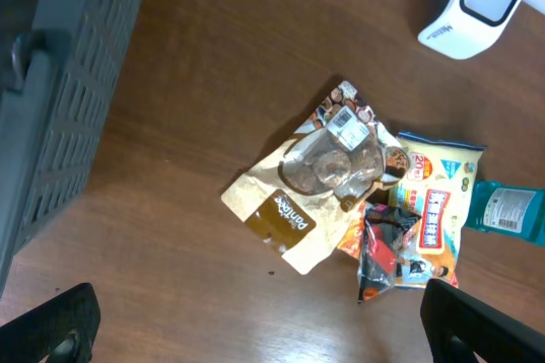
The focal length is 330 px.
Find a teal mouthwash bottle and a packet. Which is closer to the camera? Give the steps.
Teal mouthwash bottle: pixel (536, 214), depth ≈ 41.2 cm
Packet: pixel (431, 193), depth ≈ 46.0 cm
Comparison: 41.2 < 46.0
Answer: teal mouthwash bottle
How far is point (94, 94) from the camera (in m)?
0.29
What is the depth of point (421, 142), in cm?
46.3
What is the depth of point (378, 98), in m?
0.47
